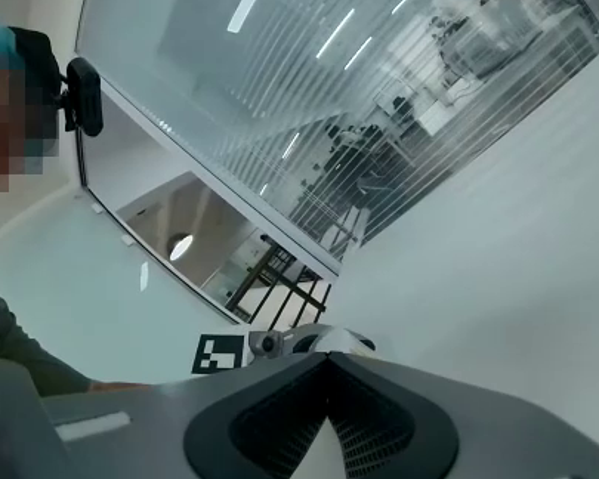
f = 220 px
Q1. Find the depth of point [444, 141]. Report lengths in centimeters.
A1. About 41.4 cm.

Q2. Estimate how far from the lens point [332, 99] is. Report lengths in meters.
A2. It's roughly 0.487 m from the lens.

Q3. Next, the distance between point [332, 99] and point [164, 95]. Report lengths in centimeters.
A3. It's about 57.4 cm.

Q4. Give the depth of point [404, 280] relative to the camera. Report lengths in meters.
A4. I'd estimate 0.373 m.

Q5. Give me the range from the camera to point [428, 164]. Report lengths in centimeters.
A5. The depth is 46.2 cm.

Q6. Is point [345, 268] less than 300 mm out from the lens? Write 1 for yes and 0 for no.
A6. 0

